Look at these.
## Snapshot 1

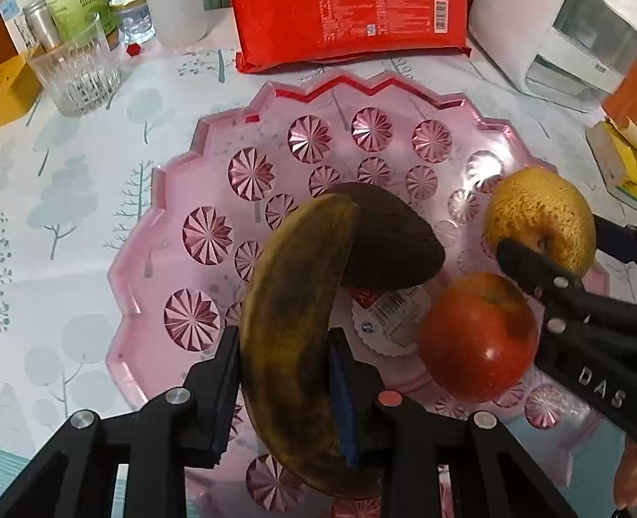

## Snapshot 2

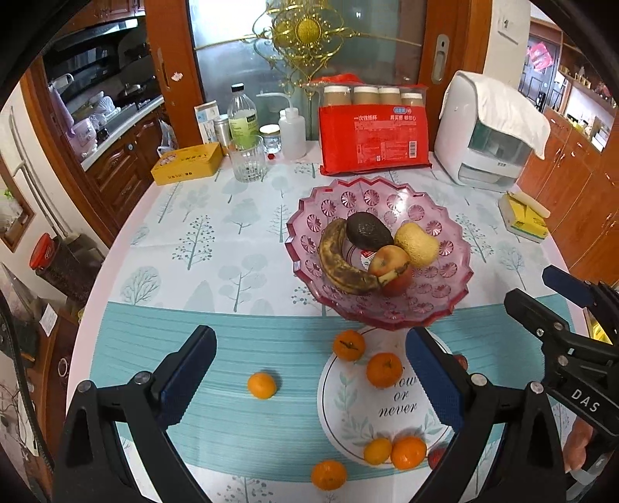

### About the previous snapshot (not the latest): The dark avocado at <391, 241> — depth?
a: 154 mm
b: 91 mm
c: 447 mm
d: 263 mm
a

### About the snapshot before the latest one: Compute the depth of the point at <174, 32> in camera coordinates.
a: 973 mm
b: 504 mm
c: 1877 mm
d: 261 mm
d

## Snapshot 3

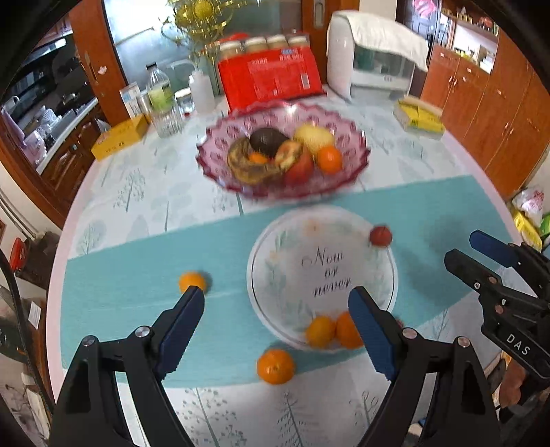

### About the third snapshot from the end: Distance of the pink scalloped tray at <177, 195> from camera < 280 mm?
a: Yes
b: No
a

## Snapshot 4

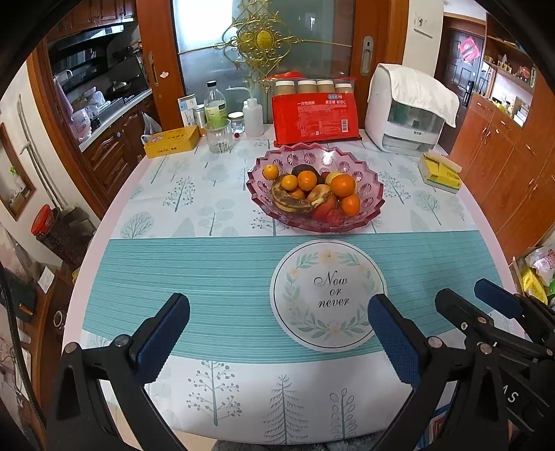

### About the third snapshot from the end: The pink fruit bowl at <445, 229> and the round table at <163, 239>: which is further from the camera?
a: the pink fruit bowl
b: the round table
b

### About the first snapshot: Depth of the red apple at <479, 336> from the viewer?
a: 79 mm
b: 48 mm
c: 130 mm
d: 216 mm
c

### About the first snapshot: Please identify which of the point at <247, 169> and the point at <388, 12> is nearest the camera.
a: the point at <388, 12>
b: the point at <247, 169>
b

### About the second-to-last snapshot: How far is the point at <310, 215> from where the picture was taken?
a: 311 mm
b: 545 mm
a

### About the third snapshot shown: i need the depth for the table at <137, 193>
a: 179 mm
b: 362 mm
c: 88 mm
b

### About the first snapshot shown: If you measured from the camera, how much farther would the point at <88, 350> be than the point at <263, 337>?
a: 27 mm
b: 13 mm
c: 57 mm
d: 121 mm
c

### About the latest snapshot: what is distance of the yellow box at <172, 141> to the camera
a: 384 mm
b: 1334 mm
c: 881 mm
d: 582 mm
d

